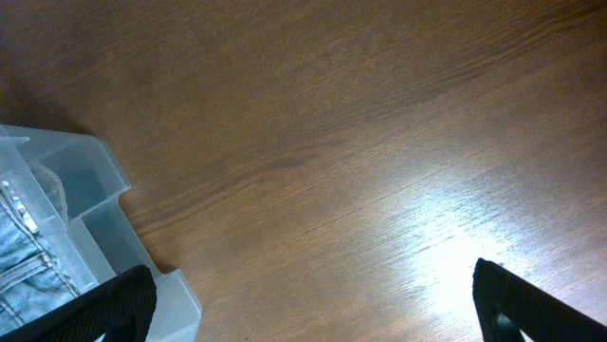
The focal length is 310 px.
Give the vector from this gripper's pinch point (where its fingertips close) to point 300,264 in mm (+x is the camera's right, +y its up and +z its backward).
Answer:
(0, -72, -252)

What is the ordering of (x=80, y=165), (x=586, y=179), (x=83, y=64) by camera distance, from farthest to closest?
(x=586, y=179) → (x=83, y=64) → (x=80, y=165)

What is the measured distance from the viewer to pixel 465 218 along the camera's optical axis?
34.7 centimetres

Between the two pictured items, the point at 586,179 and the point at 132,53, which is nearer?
the point at 132,53

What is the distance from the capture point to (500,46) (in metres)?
0.323

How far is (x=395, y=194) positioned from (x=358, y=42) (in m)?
0.167

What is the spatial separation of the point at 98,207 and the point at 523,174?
45.0 centimetres

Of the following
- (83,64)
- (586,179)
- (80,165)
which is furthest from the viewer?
(586,179)

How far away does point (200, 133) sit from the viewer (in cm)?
32.3

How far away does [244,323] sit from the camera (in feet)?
1.161

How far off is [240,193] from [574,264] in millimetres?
399

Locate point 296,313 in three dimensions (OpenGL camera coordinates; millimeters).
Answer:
(-5, -167, -355)

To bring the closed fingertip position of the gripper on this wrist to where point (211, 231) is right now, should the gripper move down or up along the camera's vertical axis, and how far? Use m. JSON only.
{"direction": "down", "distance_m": 0.033}

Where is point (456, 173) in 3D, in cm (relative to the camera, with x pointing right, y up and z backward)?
(17.3, -0.4, -34.0)

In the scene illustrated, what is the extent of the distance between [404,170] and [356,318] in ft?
0.595

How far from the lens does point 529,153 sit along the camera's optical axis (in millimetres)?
340

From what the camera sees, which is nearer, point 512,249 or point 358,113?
point 358,113

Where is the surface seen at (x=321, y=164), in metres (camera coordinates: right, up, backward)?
(0.022, 0.005, -0.333)

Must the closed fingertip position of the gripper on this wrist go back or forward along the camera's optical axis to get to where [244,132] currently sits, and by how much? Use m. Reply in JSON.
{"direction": "forward", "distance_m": 0.230}

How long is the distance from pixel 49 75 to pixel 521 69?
492 millimetres

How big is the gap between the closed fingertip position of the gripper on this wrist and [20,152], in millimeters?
209

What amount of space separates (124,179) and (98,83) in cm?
10.1

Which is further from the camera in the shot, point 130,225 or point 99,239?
point 130,225

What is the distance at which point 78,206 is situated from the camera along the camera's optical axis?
0.821 feet

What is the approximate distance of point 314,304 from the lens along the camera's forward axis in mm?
354

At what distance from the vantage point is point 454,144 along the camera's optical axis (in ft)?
1.100

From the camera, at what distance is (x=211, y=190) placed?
1.088 ft
